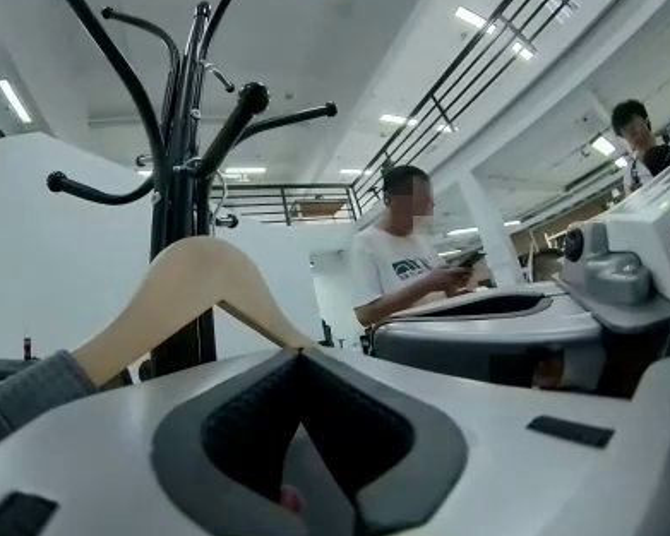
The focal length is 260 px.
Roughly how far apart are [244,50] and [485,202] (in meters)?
4.37

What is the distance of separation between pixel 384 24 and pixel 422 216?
4213 mm

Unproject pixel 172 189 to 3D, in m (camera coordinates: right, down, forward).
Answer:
(-0.146, -0.068, 0.196)

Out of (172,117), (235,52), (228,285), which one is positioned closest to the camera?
(228,285)

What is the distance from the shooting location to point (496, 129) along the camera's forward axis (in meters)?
2.61

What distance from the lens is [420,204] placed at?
1071 mm

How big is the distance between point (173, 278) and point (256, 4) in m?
4.63

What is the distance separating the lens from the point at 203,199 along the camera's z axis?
217 mm

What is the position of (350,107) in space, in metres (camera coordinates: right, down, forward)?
(0.410, -3.373, 4.814)

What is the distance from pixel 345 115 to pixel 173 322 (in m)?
5.87

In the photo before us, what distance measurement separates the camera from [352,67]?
3870 millimetres

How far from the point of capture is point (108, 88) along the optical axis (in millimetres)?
2816

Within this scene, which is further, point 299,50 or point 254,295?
point 299,50

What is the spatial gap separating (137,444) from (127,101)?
5.91 metres

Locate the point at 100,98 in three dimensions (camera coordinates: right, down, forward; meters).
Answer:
(-4.305, -3.026, 2.926)

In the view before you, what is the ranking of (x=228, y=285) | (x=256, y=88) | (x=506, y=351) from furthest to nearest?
(x=228, y=285)
(x=256, y=88)
(x=506, y=351)

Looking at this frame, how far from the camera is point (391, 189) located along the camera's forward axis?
109.6 cm

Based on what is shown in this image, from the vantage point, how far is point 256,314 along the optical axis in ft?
0.60

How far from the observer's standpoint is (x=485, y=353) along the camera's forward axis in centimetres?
9.6

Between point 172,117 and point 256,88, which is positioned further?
point 172,117

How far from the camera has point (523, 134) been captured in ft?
7.79

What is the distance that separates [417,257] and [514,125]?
2582 millimetres
